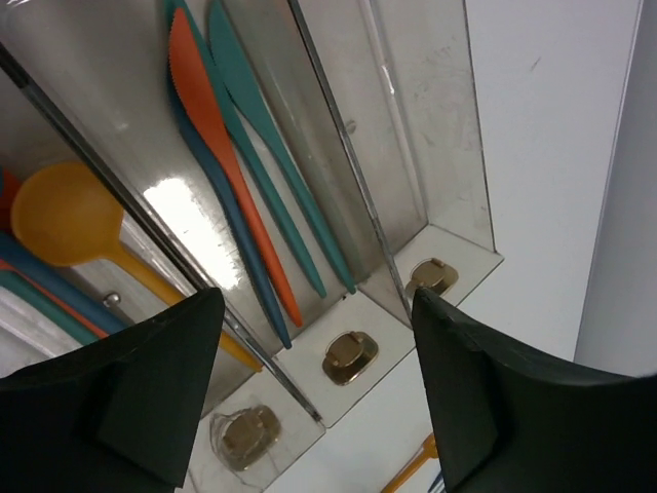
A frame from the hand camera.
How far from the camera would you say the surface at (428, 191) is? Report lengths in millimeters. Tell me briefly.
The z-distance from the camera to the surface at (428, 191) is 285mm.

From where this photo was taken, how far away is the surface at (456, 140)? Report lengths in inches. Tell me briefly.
The camera is separated from the surface at (456, 140) by 8.7in.

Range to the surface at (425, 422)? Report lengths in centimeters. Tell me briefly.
The surface at (425, 422) sits 44.5cm from the camera.

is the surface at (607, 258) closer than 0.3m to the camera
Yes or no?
no

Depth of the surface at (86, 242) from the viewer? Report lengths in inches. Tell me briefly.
Looking through the camera, the surface at (86, 242) is about 6.3in away.

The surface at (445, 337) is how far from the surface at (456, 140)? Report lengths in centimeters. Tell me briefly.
Between the surface at (456, 140) and the surface at (445, 337), the distance is 15.0cm.

